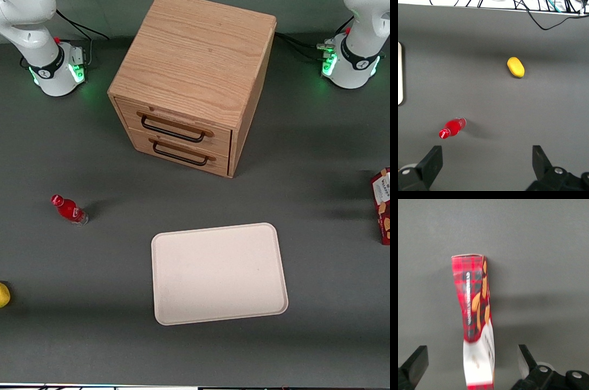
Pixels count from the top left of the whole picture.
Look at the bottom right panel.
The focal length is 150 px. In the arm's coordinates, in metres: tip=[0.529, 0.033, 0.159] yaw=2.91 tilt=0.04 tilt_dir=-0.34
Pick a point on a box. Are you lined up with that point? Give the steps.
Box: pixel (474, 307)
Going straight down, the gripper lands at: (475, 327)
Error right in the picture ~ -0.001 m
Error up in the picture ~ 0.030 m
Picture right, in the arm's axes = (cos(yaw), sin(yaw)) = (cos(2.91), sin(2.91)) = (-0.973, 0.230)
Picture up, in the arm's axes = (-sin(yaw), cos(yaw)) = (-0.230, -0.973)
Move = error right * picture right + error up * picture up = -0.001 * (-0.973, 0.230) + 0.030 * (-0.230, -0.973) = (-0.006, -0.029) m
New position = tip + move = (0.529, 0.033) + (-0.006, -0.029) = (0.523, 0.004) m
Distance to move = sqrt((-0.006)**2 + (-0.029)**2) = 0.030 m
Lined up (within 0.02 m)? 0.030 >= 0.02, so no
